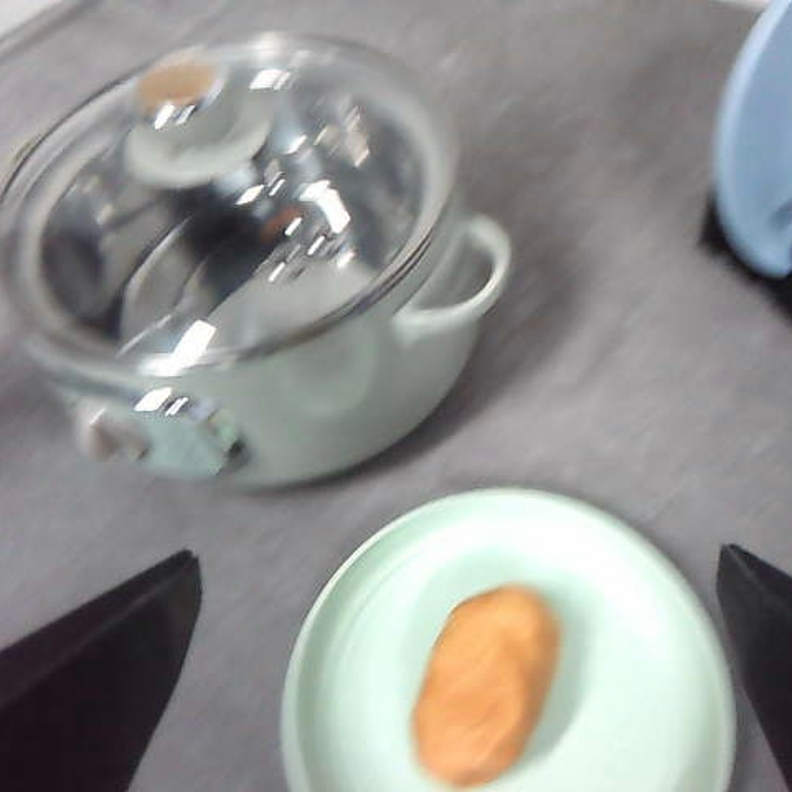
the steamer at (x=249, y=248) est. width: 229 mm
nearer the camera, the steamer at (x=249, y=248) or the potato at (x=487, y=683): the potato
